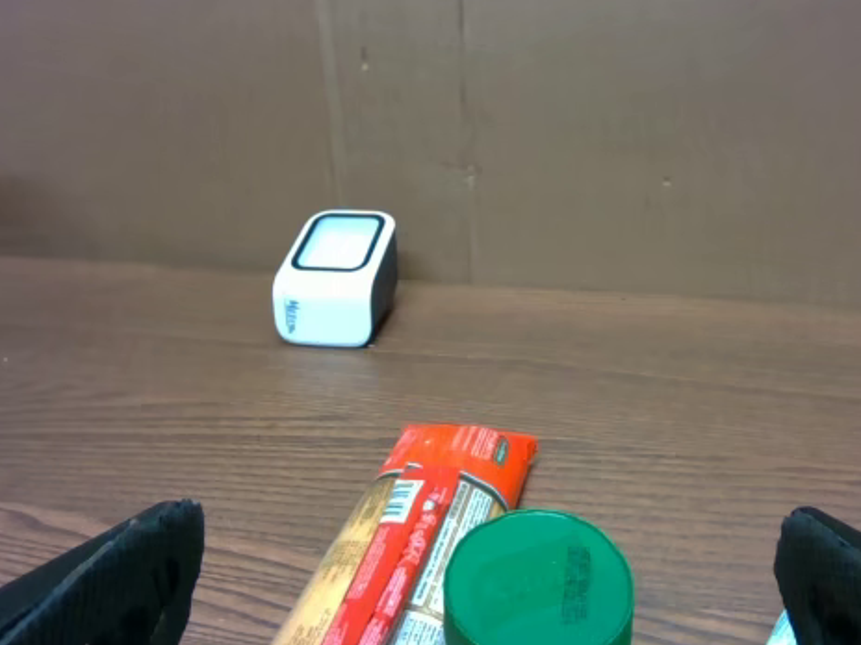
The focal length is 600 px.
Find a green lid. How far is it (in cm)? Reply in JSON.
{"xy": [537, 579], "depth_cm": 20.2}
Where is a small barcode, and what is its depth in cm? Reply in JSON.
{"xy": [405, 493], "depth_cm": 29.8}
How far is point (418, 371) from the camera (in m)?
0.486
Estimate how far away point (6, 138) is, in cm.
72.0
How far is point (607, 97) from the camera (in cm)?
54.2
